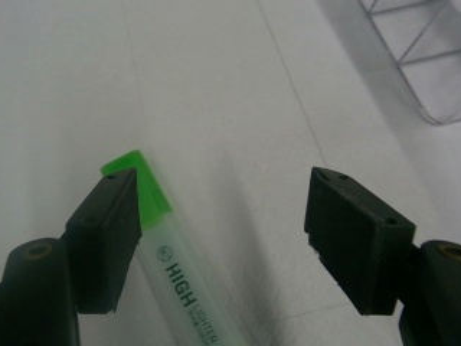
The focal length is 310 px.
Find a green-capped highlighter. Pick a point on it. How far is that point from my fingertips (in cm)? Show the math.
Where the fingertips would meet: at (220, 191), depth ~ 11.2 cm
Green-capped highlighter: at (203, 325), depth ~ 13.6 cm
Forward = object depth - fingertip depth = 13.6 - 11.2 = 2.4 cm
Right of the fingertips ~ -0.5 cm
Down from the fingertips ~ 6.0 cm
Straight-line distance = sqrt(forward**2 + right**2 + down**2) = sqrt(2.4**2 + (-0.5)**2 + 6.0**2) = 6.5 cm
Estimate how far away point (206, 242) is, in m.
0.159
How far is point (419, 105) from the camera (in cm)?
17.8
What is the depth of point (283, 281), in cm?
15.0
